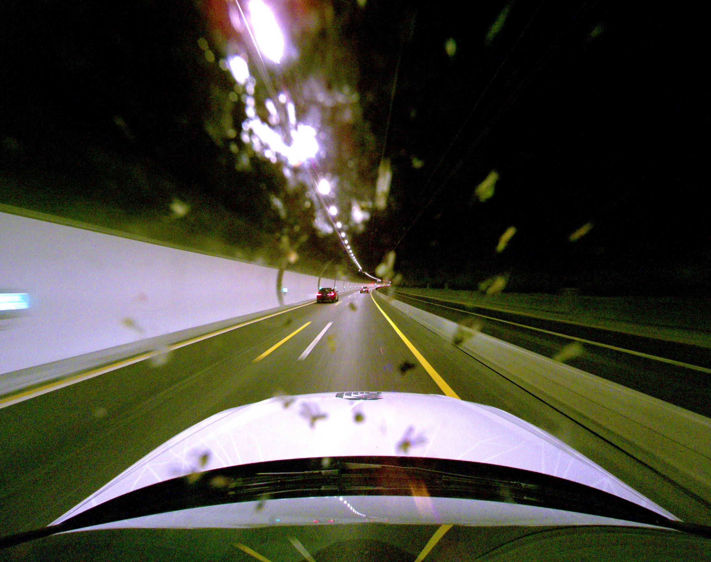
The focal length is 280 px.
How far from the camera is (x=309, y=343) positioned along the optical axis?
25.2ft

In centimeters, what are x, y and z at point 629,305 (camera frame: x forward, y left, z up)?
(1021, -990, -89)

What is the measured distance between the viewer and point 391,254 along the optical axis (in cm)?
5432

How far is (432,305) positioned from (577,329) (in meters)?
11.3

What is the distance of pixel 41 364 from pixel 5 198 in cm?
327

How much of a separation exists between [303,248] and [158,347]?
63.2ft

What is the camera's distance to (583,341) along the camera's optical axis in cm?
732

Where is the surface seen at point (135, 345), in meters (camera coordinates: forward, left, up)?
(7.71, 6.10, -1.76)

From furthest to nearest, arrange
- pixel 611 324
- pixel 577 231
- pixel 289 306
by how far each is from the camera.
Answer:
pixel 289 306 > pixel 577 231 > pixel 611 324

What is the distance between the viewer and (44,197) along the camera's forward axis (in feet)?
19.1

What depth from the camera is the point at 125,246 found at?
8.12 meters

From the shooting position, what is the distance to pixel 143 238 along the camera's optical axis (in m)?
8.65

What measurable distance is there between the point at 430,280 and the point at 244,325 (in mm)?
33962

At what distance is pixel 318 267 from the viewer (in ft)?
126

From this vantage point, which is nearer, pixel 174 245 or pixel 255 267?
pixel 174 245

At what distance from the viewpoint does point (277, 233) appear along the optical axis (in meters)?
18.3

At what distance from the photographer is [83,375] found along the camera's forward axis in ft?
16.8

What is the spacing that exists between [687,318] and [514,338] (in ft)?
18.1

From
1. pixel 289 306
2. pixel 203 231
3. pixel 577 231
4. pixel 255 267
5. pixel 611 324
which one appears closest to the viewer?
pixel 611 324

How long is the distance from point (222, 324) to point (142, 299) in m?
3.56

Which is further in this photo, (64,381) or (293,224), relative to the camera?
(293,224)

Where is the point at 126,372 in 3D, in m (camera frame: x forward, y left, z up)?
(5.32, 4.37, -1.72)

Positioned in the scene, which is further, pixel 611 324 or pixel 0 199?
pixel 611 324
